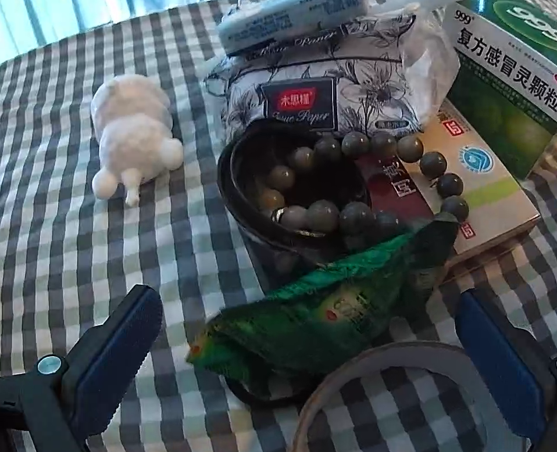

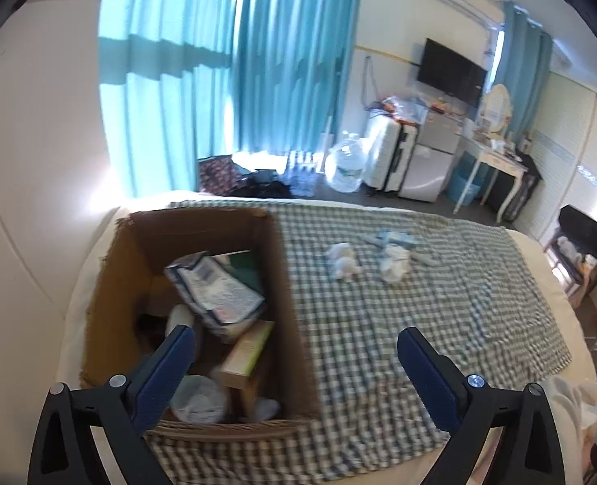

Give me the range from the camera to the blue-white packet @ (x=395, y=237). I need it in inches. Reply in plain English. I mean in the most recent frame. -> Approximately 20.6 inches.
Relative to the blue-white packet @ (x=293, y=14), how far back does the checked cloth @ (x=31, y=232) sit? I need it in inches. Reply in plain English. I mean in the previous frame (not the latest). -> Just about 1.4 inches.
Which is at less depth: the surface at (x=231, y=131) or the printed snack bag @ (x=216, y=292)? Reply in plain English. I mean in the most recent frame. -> That's the printed snack bag @ (x=216, y=292).
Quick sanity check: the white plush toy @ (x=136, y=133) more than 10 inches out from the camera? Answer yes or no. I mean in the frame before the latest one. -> No.
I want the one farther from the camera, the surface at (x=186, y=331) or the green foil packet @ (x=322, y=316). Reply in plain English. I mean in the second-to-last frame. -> That's the surface at (x=186, y=331).
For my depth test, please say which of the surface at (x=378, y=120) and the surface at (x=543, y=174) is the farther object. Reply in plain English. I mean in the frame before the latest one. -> The surface at (x=543, y=174) sits farther back.
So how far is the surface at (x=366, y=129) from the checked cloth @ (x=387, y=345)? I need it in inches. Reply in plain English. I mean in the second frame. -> Estimated: 74.7 inches.
